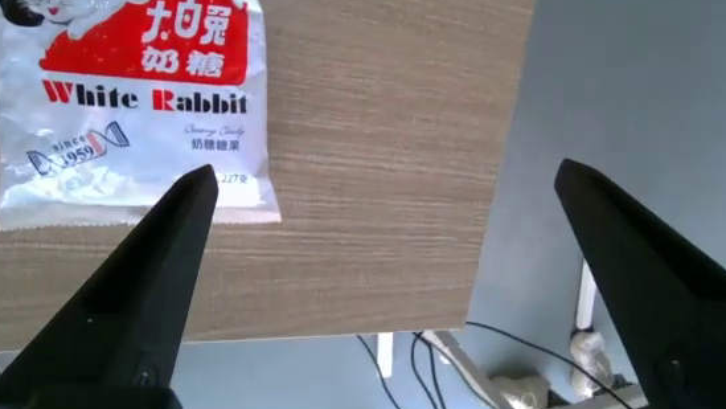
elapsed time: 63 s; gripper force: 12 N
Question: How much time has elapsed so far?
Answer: The elapsed time is 63 seconds.

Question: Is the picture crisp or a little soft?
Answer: The picture is a little soft, though the large lettering is still readable.

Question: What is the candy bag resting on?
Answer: A wood-grain tabletop

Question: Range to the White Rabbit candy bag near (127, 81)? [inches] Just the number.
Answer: 7.4

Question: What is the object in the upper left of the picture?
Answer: A bag of White Rabbit candy

